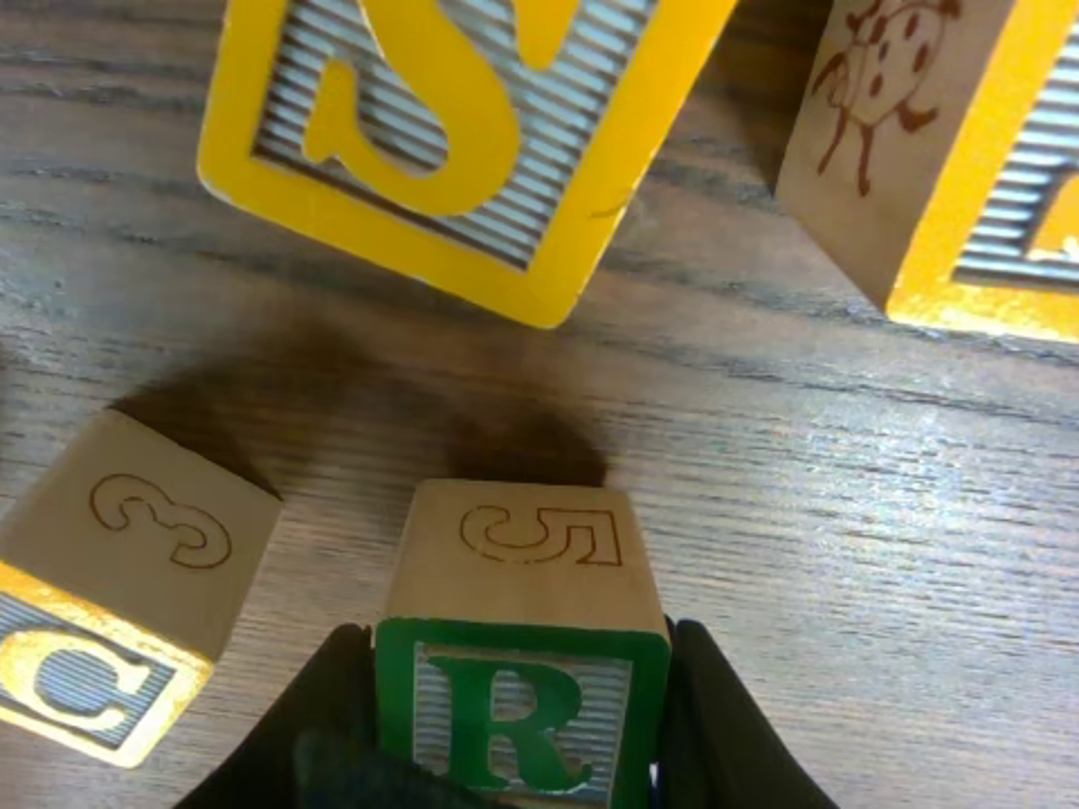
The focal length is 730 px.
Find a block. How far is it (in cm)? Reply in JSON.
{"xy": [91, 614], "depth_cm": 8.3}
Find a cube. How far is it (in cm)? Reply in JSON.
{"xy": [990, 180], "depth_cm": 5.1}
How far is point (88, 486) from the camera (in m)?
0.09
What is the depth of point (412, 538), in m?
0.09
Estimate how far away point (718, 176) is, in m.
0.08
